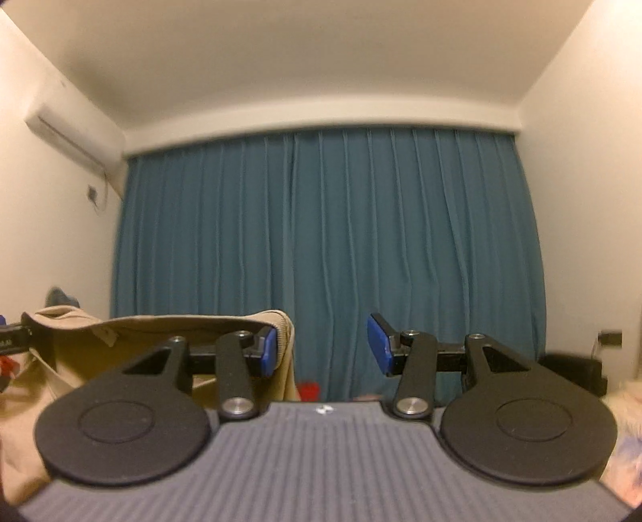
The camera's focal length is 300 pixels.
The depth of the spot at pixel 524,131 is 70 inches.
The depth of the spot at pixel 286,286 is 72 inches.
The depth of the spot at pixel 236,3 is 41 inches.
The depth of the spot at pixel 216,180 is 80 inches.
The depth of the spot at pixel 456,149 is 78 inches.
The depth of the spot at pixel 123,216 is 80 inches.
